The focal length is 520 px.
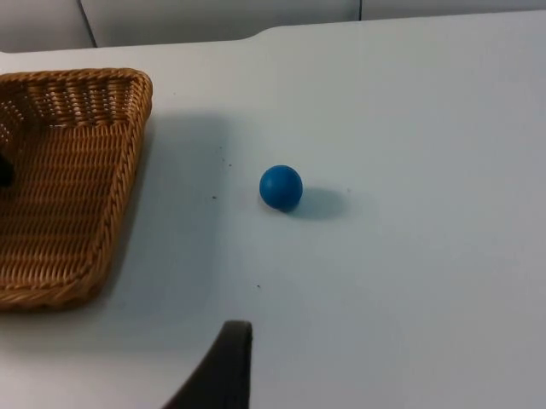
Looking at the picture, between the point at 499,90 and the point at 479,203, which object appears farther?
the point at 499,90

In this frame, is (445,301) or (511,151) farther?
(511,151)

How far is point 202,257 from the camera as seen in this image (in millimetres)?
461

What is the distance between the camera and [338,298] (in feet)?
1.39

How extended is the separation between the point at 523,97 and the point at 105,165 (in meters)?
0.45

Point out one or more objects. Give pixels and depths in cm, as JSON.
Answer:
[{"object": "ball", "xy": [281, 188], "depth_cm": 46.4}]

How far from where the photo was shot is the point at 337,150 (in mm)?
540

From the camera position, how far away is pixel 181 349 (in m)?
0.41

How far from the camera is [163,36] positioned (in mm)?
749

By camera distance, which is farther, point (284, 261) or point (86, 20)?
point (86, 20)

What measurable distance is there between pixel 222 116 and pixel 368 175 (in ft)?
0.61

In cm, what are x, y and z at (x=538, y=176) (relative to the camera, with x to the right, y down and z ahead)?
(25.0, -4.0, 49.3)

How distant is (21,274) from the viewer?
45.4cm

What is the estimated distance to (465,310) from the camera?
40.8 cm

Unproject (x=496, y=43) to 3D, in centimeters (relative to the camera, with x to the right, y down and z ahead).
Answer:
(27.5, -21.6, 64.3)

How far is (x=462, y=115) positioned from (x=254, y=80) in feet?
0.80

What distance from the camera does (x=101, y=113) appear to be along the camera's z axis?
1.898 feet

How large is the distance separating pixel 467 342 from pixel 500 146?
228mm
